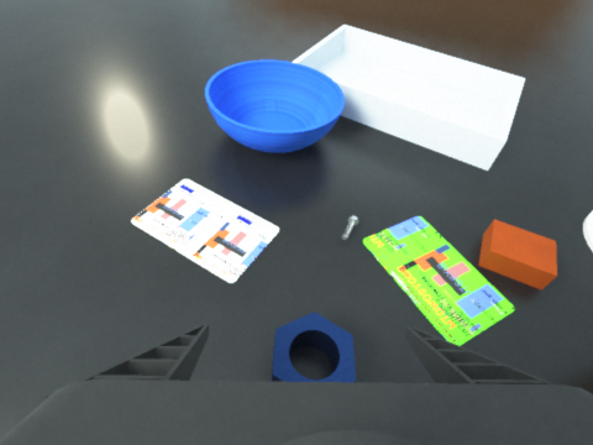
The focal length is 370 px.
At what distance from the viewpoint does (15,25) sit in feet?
1.384

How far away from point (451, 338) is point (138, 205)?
217mm

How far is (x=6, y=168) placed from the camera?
268 millimetres

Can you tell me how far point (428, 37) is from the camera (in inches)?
19.92

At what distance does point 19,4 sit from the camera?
461mm

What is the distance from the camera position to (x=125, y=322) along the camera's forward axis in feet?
0.655

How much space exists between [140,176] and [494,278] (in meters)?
0.258

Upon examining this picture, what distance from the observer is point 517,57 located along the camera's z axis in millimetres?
488

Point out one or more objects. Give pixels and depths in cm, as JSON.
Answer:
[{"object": "bowl", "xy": [274, 104], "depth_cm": 34.5}, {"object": "tray", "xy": [423, 89], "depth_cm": 40.1}, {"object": "nut", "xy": [316, 339], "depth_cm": 19.3}, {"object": "bolt", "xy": [350, 226], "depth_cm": 25.6}, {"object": "block", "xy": [519, 255], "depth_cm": 23.8}, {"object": "card", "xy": [439, 279], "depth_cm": 23.8}]

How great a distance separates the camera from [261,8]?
0.525 metres

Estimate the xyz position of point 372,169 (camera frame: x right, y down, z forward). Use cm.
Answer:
(6.2, -4.3, 30.7)

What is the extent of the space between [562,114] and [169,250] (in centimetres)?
41.7

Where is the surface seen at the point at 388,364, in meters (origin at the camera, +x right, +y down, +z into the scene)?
(0.049, 0.076, 0.199)

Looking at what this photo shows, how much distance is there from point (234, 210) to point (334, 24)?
374 mm

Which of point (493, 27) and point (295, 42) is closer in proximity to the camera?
point (295, 42)

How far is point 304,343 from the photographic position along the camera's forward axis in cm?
19.7
